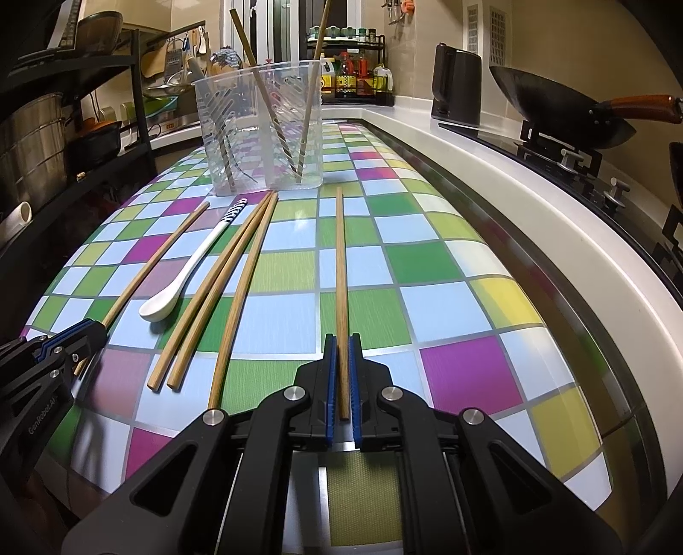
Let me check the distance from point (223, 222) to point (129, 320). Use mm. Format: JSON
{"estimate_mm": 128}
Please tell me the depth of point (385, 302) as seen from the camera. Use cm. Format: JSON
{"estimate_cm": 15.6}
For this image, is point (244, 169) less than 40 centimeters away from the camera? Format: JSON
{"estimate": true}
